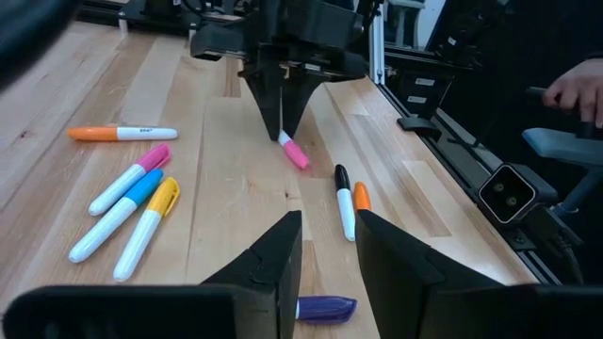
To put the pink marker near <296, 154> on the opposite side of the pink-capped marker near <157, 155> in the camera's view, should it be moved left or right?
Left.
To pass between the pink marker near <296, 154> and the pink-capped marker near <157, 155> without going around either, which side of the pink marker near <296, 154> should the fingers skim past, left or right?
Left.
